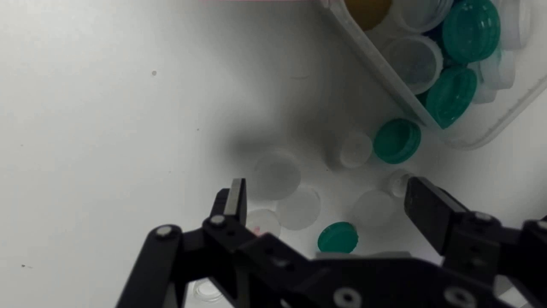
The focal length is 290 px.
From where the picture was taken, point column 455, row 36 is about 0.189 m away.
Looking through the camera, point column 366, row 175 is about 0.265 m away.
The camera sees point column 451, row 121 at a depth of 0.222 m.
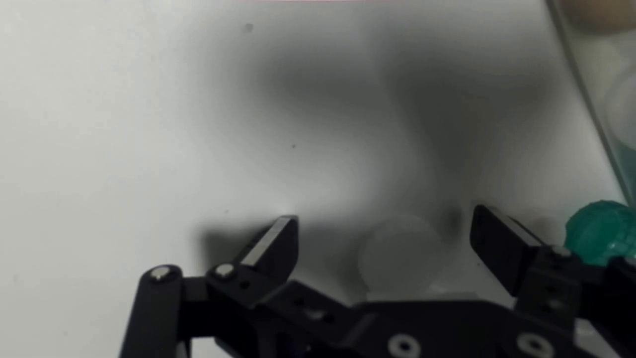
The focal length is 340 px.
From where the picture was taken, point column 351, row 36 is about 0.124 m away.
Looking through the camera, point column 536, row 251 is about 0.118 m away.
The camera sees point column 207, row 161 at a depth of 0.131 m.
